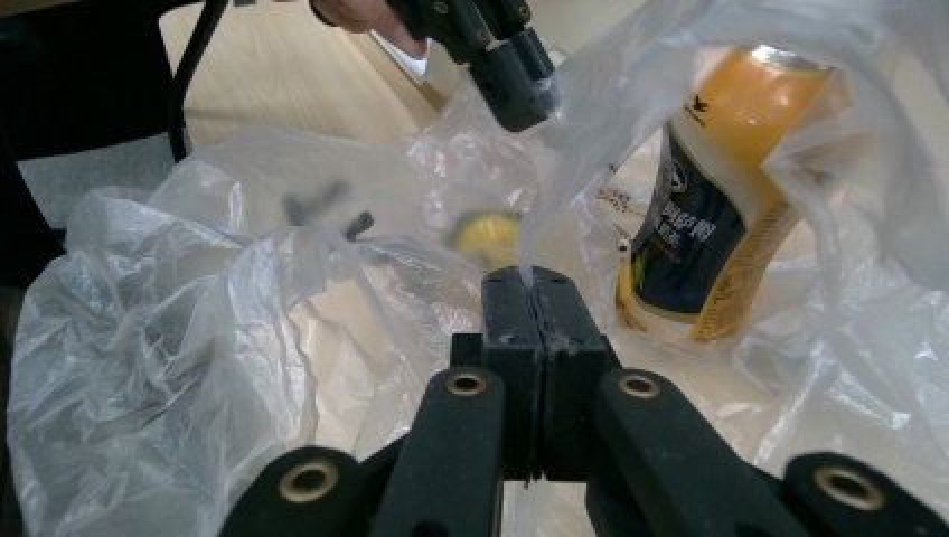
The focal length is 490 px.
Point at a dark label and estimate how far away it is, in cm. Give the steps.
Pixel: (690, 233)
Edge pixels: (649, 212), (739, 239)
Span in pixels = √((739 − 649)² + (239 − 212)²) = 94 px
True span ≈ 3.7 cm
Distance from the camera = focal length × true span ÷ span in pixels = 490 × 3.7 ÷ 94 = 19.3 cm
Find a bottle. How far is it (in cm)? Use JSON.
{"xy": [719, 222], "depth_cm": 16.9}
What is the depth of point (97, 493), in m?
0.206
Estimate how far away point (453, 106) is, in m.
0.337
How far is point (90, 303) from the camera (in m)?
0.262
